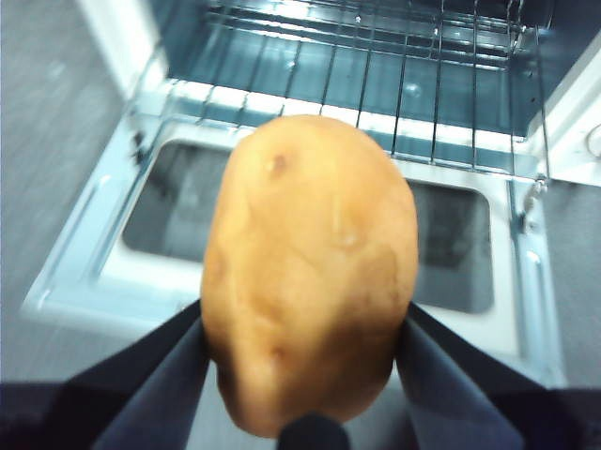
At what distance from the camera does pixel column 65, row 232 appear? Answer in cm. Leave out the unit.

30.0

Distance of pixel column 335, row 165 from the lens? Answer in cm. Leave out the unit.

9.2

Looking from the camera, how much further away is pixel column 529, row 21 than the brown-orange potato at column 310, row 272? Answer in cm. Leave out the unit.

24.2

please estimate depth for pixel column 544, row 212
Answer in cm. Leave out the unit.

33.1

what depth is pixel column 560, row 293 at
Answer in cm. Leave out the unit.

30.0

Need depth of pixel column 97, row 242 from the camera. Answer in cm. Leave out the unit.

29.8

